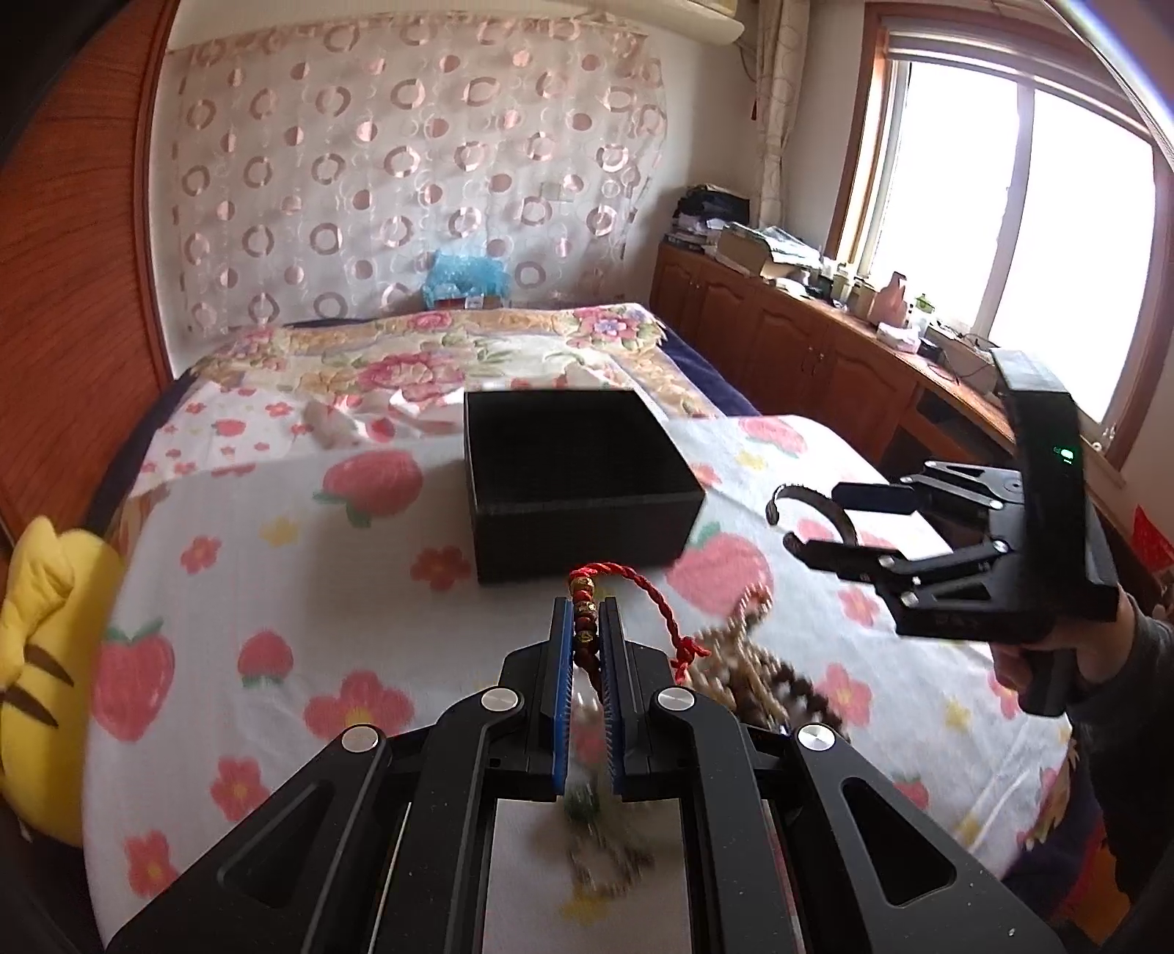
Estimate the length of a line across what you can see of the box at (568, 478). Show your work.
Actual size ≈ 14.7 cm
Endpoints: (468, 489), (688, 466)
Apparent size = √((688 − 468)² + (489 − 466)²) = 221 px
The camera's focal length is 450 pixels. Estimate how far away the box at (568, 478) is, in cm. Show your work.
Distance = focal length × actual size ÷ apparent size = 450 × 14.7 ÷ 221 = 29.9 cm
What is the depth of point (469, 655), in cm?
21.2
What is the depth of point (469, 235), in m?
1.726
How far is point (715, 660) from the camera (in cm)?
22.1
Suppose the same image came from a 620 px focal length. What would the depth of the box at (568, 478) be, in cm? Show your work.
Distance = focal length × actual size ÷ apparent size = 620 × 14.7 ÷ 221 = 41.2 cm
